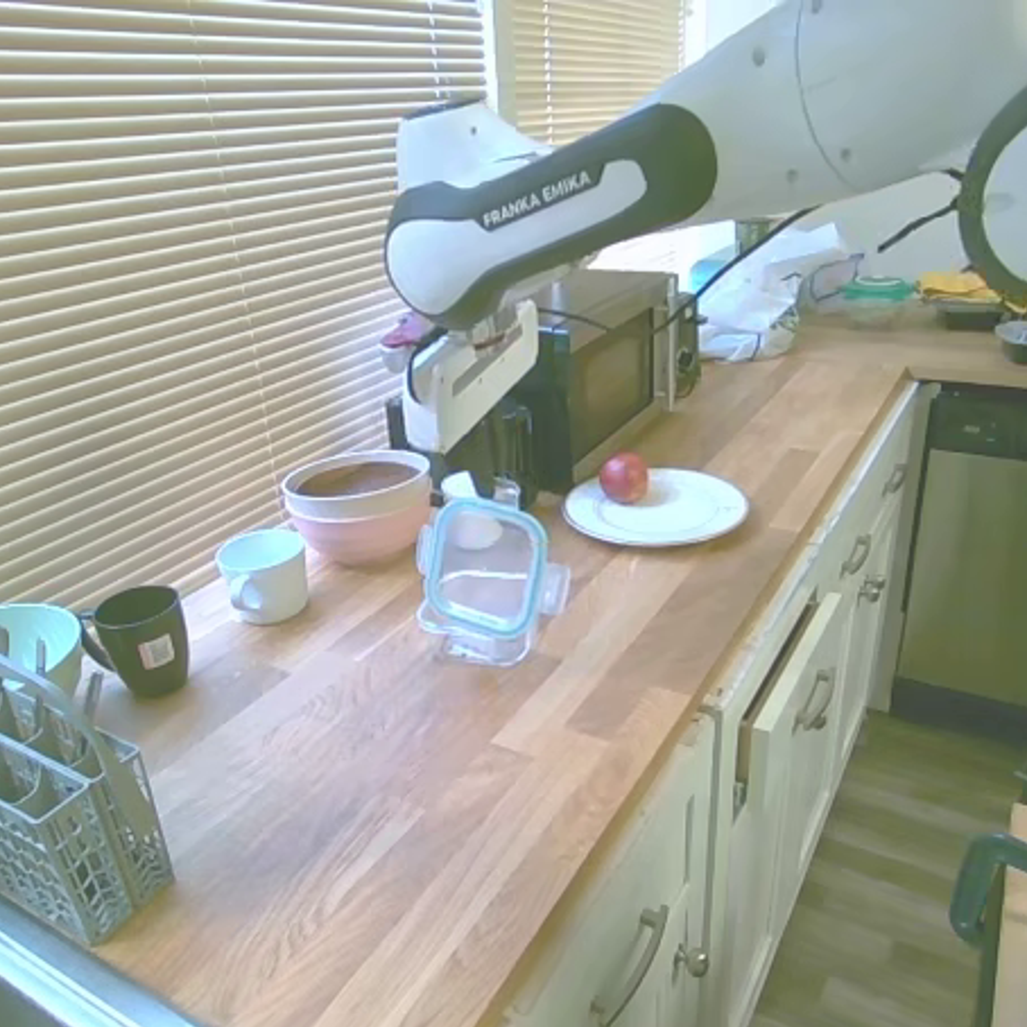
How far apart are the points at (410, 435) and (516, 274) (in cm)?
21.8
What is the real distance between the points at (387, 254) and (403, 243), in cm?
2.3
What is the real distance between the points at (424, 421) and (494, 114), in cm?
23.6
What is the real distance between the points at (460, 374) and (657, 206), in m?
0.292
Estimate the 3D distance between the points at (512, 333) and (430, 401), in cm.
14.6
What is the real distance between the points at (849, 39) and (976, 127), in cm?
7.3
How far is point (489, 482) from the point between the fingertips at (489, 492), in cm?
2.1
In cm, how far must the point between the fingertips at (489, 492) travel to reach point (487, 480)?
2.3
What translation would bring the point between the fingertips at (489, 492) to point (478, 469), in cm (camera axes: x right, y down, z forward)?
-1.0, -2.0, -2.7
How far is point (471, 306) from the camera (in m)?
0.595
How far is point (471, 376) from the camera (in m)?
0.771
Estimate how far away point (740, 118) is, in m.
0.464
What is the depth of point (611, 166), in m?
0.494
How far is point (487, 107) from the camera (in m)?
0.662
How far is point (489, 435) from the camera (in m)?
0.832
